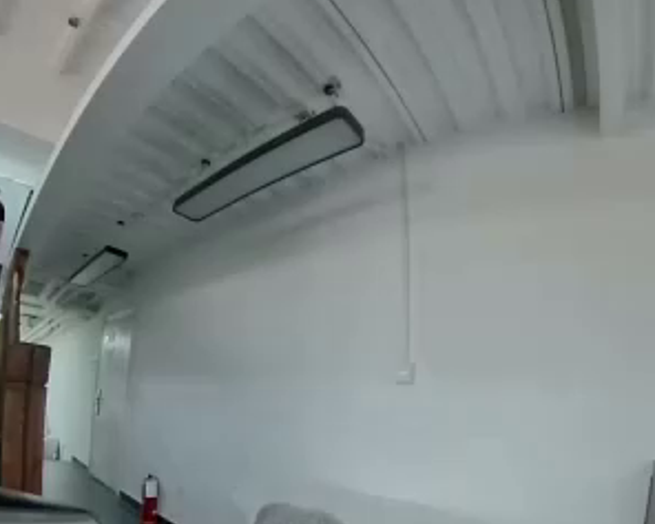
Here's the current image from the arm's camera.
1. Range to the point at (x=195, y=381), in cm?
approx. 234.8 cm
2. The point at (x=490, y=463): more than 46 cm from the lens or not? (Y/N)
Y
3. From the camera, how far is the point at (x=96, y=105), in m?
approx. 1.418 m
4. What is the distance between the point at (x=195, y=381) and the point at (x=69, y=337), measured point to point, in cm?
approx. 430.6 cm
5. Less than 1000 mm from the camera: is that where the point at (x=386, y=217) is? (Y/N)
N
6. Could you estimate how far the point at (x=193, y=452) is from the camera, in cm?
approx. 207.9 cm
